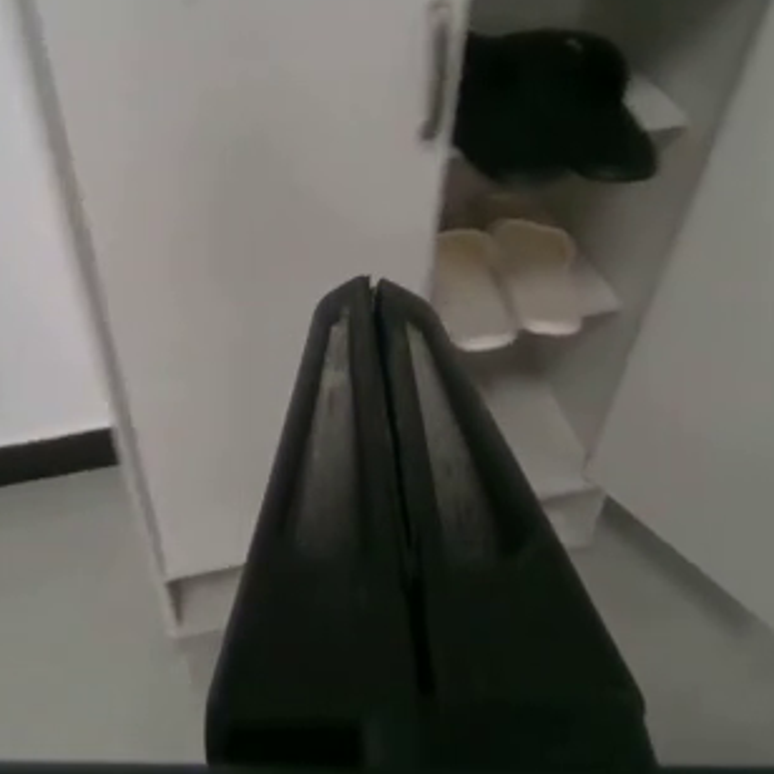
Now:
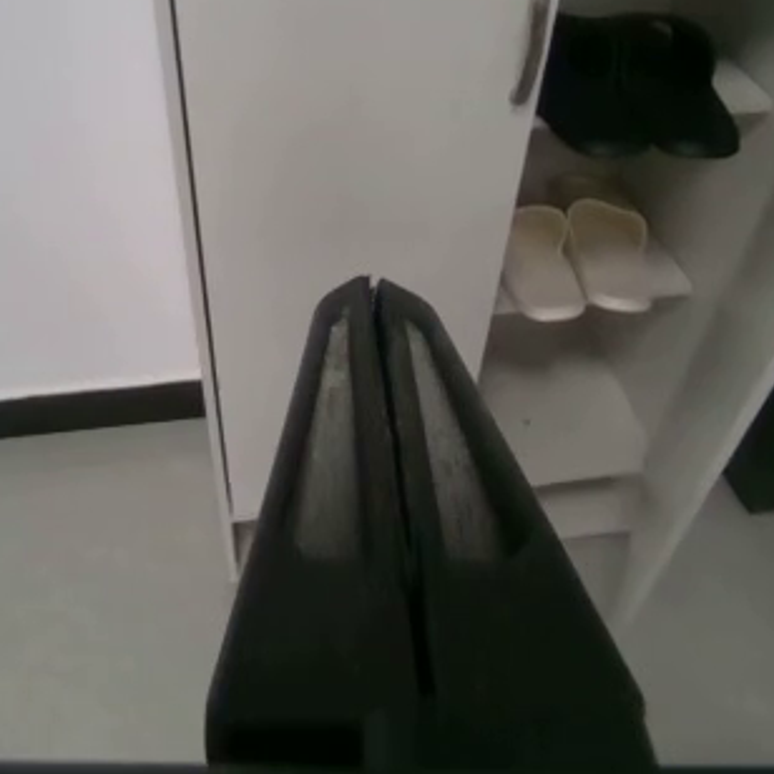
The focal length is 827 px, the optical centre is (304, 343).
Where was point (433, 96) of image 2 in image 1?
[337, 136]
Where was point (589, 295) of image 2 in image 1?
[520, 320]
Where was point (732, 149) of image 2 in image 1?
[652, 170]
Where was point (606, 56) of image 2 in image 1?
[518, 77]
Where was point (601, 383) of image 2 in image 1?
[538, 402]
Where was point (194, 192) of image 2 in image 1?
[85, 253]
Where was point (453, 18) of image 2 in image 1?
[351, 54]
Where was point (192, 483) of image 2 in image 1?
[123, 537]
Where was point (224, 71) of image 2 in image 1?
[105, 124]
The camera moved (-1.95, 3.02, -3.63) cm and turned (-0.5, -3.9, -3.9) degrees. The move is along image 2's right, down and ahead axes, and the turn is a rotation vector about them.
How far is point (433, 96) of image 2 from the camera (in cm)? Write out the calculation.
Same point in image 1: (337, 136)
Lens distortion: small
Without the rotation = (337, 136) rotated by (0.5, 3.9, 3.9) degrees = (408, 132)
Disparity in y = 132 - 96 = 36 px
Pixels from centre = 132 - 343 = -211 px
Depth = (focal length * move down - pixels from centre * move ahead) / disparity = (827 * 3.02 - (-211) * (-3.63)) / 36 = (2497.54 - 765.93) / 36 = 1731.61 / 36 = 48.1 cm
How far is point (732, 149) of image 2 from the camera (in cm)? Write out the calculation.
Same point in image 1: (652, 170)
Lens distortion: small
Without the rotation = (652, 170) rotated by (0.5, 3.9, 3.9) degrees = (733, 184)
Disparity in y = 184 - 149 = 35 px
Pixels from centre = 184 - 343 = -159 px
Depth = (focal length * move down - pixels from centre * move ahead) / disparity = (827 * 3.02 - (-159) * (-3.63)) / 35 = (2497.54 - 577.17) / 35 = 1920.37 / 35 = 54.9 cm
